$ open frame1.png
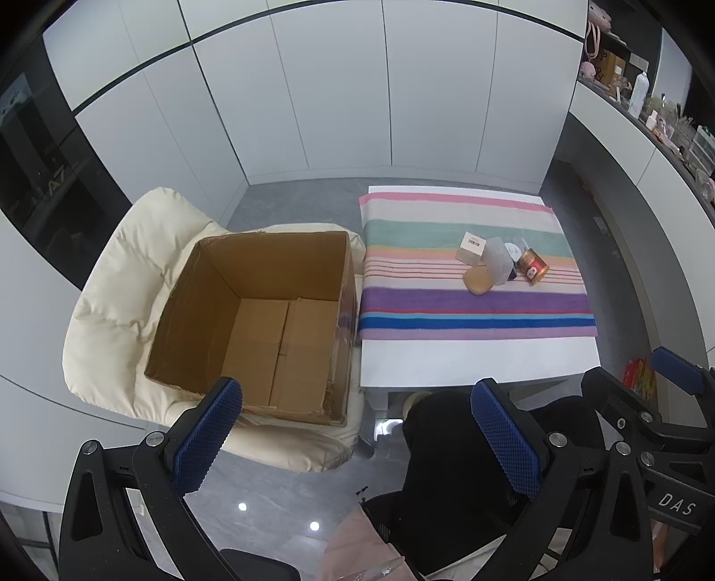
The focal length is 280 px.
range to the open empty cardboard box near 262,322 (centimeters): 59.3
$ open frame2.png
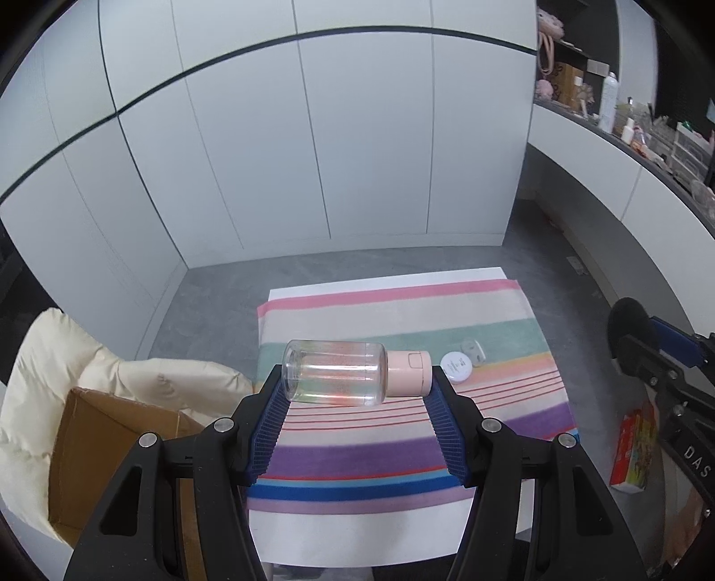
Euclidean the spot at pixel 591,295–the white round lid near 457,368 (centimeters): 123.5
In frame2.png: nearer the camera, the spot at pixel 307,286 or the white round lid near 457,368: white round lid near 457,368
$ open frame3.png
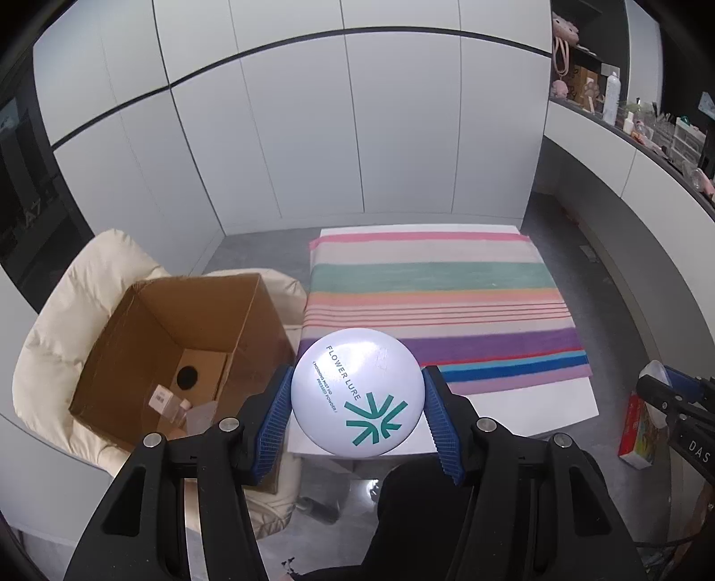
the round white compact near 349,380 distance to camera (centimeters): 10.8
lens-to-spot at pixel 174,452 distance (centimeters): 6.1
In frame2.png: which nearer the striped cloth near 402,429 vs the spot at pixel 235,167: striped cloth near 402,429
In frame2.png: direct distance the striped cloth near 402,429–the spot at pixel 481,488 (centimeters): 36.5
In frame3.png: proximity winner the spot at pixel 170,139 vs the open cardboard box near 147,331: open cardboard box near 147,331
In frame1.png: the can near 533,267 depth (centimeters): 50.4
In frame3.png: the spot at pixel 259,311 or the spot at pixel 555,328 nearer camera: spot at pixel 259,311
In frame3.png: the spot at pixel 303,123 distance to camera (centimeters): 103.6
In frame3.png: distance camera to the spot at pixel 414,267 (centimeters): 58.1
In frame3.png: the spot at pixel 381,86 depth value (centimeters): 87.9
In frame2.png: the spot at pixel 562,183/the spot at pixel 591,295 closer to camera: spot at pixel 591,295
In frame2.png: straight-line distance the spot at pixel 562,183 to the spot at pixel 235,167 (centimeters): 188.0
